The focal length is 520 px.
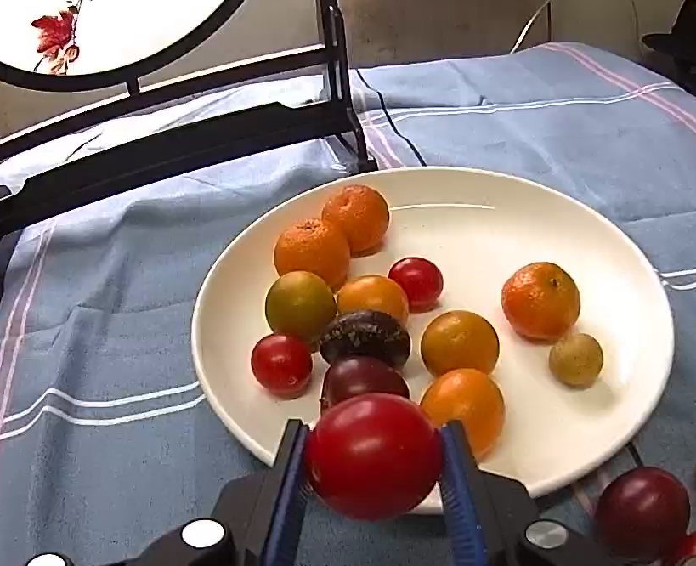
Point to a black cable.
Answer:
(404,138)

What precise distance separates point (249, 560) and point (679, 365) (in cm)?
26.3

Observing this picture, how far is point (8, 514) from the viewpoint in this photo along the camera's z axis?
8.27 inches

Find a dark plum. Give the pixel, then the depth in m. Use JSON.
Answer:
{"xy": [642, 512], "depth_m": 0.161}

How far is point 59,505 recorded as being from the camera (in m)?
0.213

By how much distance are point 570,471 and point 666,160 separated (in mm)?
379

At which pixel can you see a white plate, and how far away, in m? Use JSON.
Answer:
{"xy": [602, 251], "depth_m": 0.295}

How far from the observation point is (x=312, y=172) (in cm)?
45.7

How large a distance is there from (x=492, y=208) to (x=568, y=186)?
10.2 cm

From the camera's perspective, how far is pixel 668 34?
1.053m

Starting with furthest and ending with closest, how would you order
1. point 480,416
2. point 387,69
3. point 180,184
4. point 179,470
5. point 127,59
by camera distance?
point 387,69
point 180,184
point 127,59
point 179,470
point 480,416

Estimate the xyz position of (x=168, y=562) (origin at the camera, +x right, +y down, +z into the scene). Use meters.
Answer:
(-0.028, 0.043, 0.069)

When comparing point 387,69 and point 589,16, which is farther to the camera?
point 589,16

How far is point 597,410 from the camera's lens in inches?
8.75

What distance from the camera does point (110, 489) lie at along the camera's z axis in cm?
22.6

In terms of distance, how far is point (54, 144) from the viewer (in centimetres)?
57.9

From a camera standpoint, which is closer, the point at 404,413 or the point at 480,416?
the point at 404,413

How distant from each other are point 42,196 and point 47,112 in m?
0.766

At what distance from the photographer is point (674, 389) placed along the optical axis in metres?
0.234

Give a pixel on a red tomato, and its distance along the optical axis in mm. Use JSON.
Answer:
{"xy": [374, 456], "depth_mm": 101}

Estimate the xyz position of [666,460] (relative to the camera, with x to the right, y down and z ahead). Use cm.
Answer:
(15.0, 8.2, 20.3)
